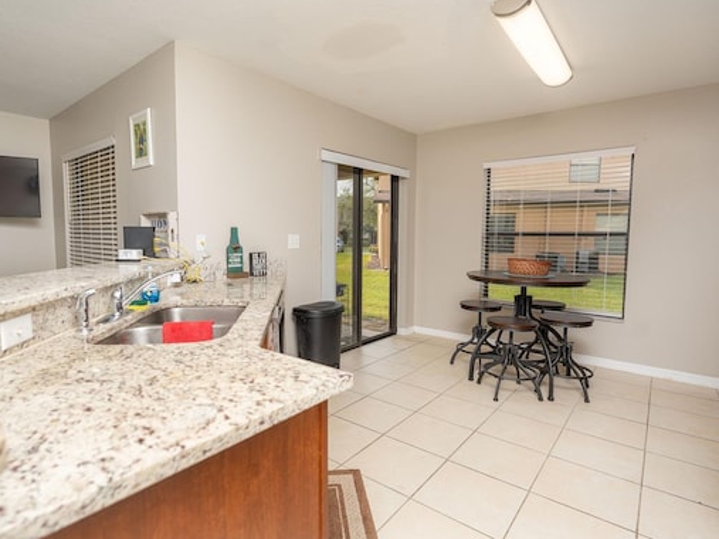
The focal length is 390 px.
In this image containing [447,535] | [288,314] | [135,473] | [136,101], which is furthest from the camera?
[288,314]

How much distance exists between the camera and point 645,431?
2740mm

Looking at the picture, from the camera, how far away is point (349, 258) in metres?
4.31

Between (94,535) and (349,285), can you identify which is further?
(349,285)

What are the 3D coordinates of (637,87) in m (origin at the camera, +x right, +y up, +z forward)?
(2.32, 1.54, 3.46)

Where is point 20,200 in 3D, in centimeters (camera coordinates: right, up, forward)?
(-351, 71, 382)

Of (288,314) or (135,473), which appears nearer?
(135,473)

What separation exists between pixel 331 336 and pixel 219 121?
6.24 ft

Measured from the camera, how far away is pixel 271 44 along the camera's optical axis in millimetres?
2556

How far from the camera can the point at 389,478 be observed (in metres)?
2.13

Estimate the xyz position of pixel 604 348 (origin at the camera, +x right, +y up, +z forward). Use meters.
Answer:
(2.35, -0.75, 4.00)

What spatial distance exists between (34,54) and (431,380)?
13.0ft

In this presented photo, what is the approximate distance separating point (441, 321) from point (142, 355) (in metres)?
4.21

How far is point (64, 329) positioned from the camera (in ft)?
4.23

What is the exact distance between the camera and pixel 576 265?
4129 mm

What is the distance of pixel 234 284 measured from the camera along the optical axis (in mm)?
2552

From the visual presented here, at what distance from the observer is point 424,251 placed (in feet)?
16.5

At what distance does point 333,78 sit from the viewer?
3138 millimetres

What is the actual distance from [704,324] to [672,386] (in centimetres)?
59

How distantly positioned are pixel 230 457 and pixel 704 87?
14.9ft

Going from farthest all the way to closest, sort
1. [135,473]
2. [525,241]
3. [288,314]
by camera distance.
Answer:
[525,241]
[288,314]
[135,473]

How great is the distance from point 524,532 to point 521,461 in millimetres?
575
